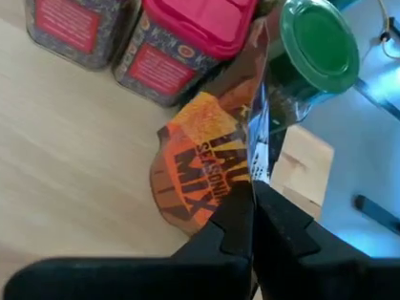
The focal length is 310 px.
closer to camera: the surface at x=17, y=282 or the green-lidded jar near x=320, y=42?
The surface at x=17, y=282
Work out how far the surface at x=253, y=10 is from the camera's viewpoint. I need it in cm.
14.2cm
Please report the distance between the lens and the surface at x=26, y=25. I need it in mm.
177mm
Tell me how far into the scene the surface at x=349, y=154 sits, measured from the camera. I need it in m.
1.631m
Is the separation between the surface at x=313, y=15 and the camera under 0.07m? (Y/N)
N
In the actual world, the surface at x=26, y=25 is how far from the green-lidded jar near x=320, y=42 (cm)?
15.7cm
